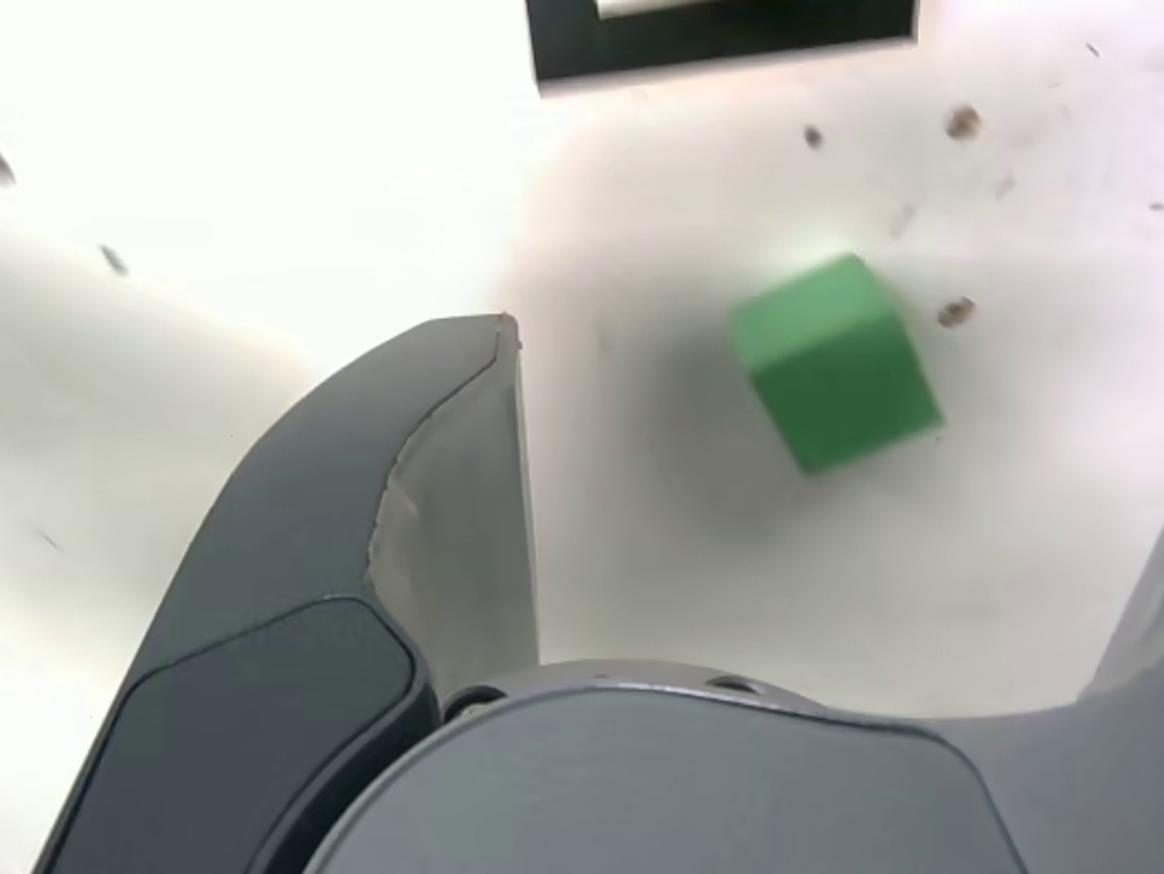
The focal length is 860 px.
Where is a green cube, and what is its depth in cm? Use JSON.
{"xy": [824, 348], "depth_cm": 22.0}
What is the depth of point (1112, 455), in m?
0.272
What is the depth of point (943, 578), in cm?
30.2
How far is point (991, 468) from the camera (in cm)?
27.8
